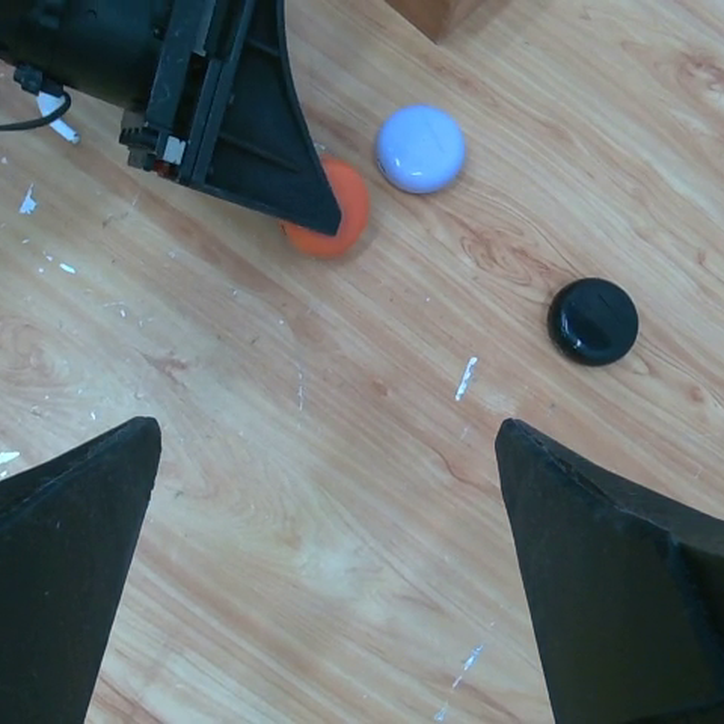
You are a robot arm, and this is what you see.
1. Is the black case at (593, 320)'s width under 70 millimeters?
Yes
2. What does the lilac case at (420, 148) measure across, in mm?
49 millimeters
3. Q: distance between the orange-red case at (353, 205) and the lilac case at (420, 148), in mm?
54 millimeters
